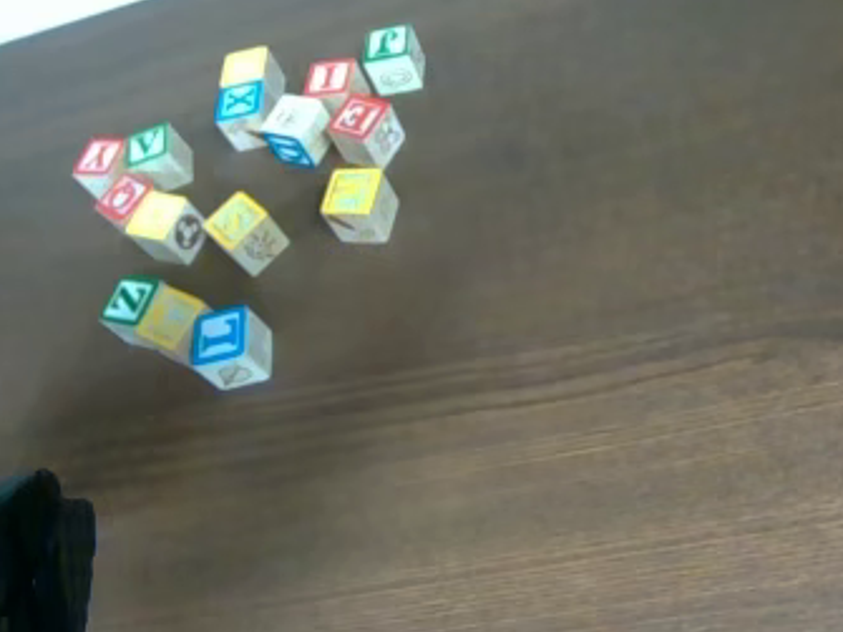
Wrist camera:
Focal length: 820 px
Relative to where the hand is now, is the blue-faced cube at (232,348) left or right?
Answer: left
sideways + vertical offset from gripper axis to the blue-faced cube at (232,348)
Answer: left 0.122 meters, down 0.160 meters
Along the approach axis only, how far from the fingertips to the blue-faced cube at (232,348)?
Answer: 0.278 meters
